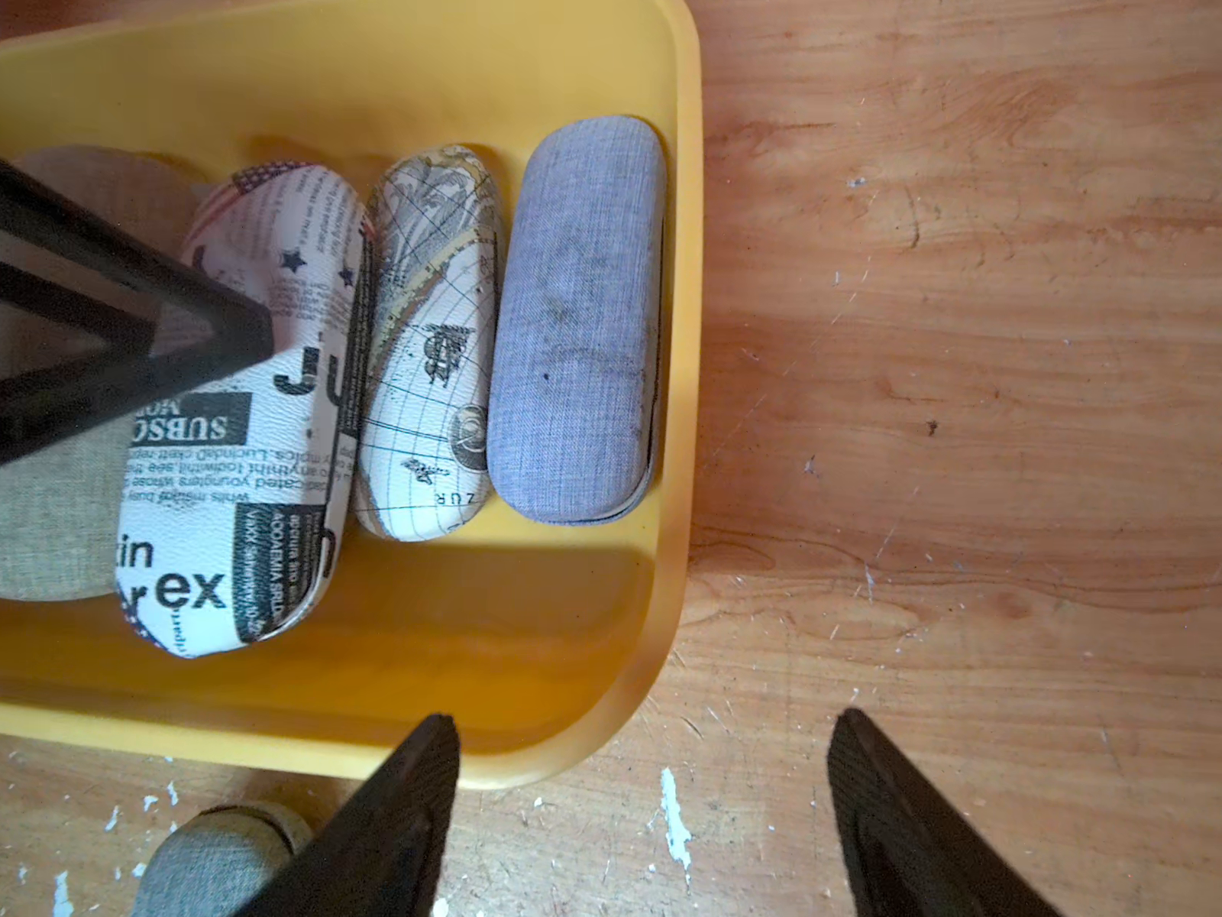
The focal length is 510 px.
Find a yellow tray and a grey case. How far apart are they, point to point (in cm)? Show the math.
Yellow tray: at (511, 625), depth ≈ 20.4 cm
Grey case: at (572, 399), depth ≈ 18.0 cm
Gap across the image ≈ 8.6 cm
Depth gap = 20.4 - 18.0 = 2.4 cm
Straight-line distance = √(gap across the image² + depth gap²) = √(8.6² + 2.4²) = 8.9 cm
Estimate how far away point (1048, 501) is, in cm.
18.2
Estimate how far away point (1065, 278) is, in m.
0.20
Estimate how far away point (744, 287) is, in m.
0.22
